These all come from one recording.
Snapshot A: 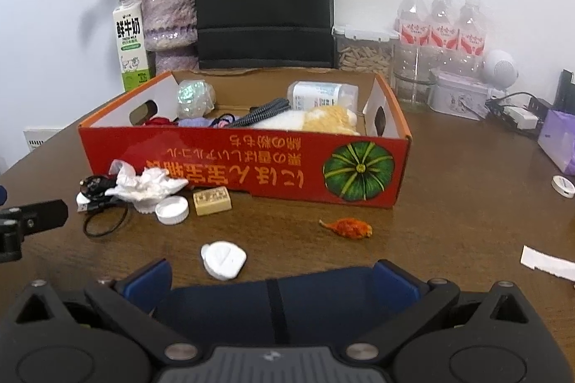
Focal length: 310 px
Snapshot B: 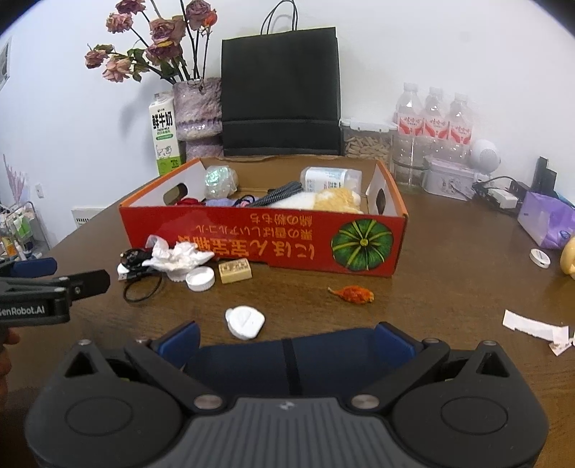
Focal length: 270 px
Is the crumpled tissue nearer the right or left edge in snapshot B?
Left
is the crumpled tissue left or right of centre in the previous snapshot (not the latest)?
Left
